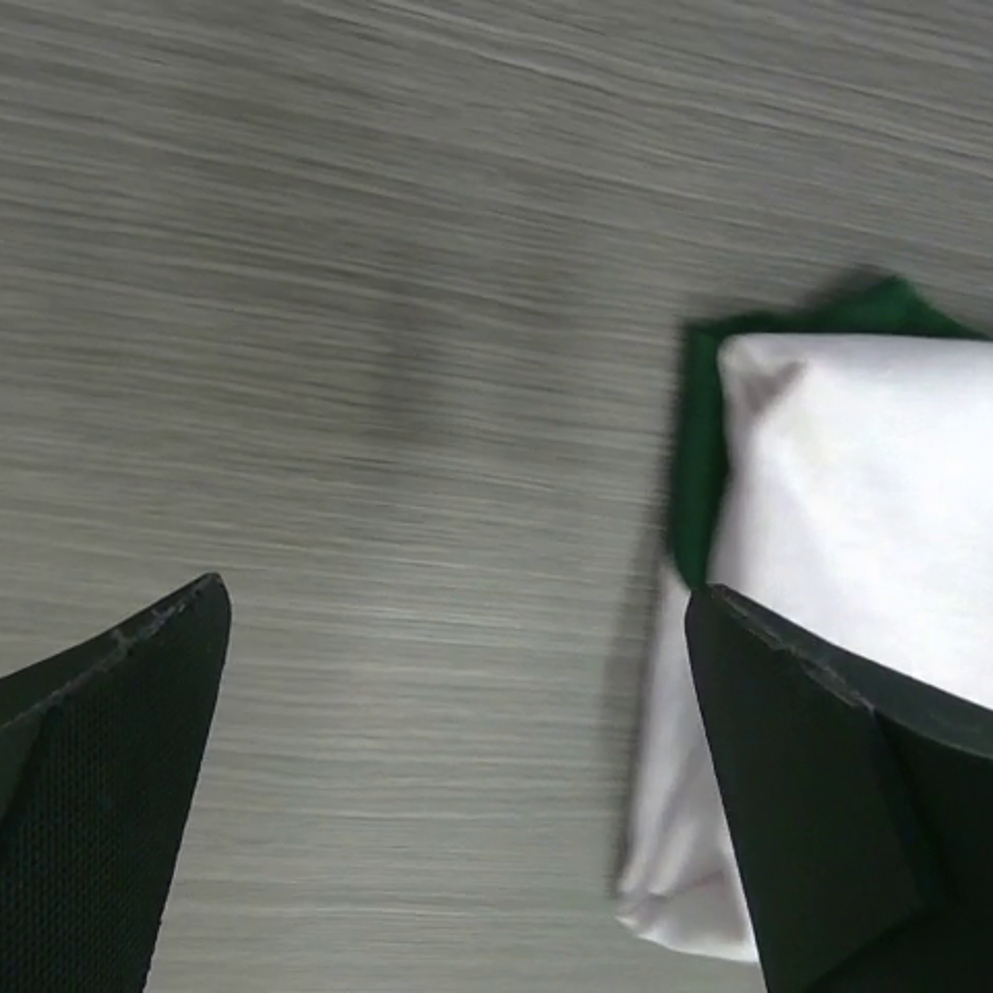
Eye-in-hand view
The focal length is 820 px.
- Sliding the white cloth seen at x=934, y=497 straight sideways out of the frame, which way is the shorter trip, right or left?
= right
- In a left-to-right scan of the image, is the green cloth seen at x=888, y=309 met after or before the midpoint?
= after
